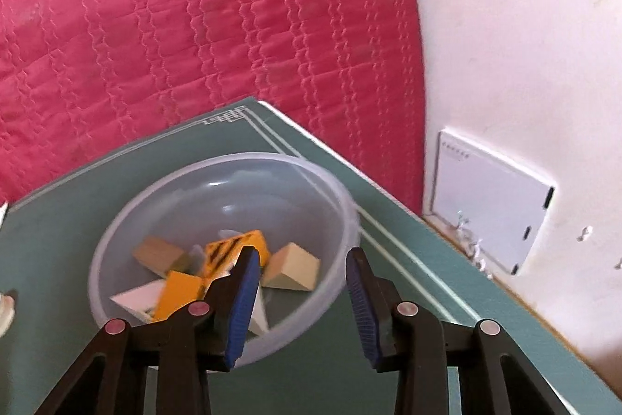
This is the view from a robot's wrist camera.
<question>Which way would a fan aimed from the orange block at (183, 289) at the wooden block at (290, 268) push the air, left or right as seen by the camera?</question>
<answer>right</answer>
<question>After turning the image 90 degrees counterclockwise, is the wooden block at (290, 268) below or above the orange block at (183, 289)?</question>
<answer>above</answer>
